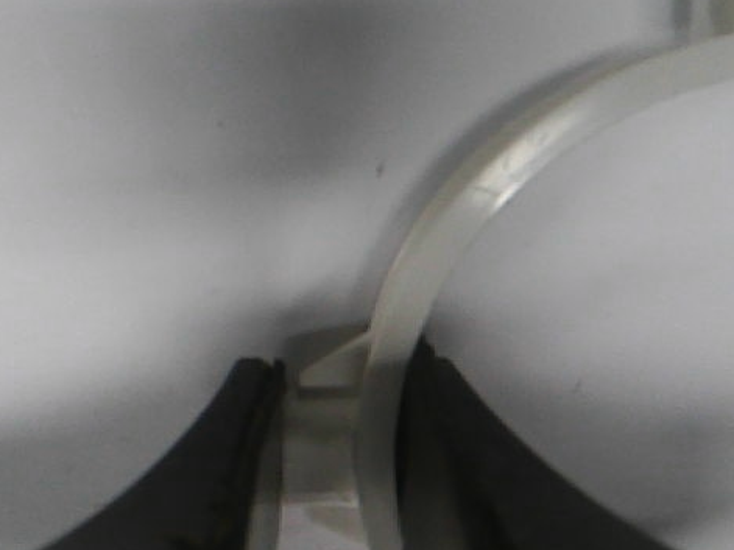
How far are the point at 61,33 and the point at 237,229 from each other? (in centimetres)
Close to 4.0 centimetres.
How far back from the lens is the point at 616,225? (in centimetres)
The camera is 13.1 centimetres from the point at 616,225.
Check whether the distance from the camera to the point at 91,443 is below 23 centimetres. True or false?
True
Estimate how far from the lens the point at 197,223 is. (in centimetres)
About 12.1 centimetres.
Calculate the distance from the point at 616,225 to the point at 469,237. (in centimetres)
Estimated: 3.1 centimetres.
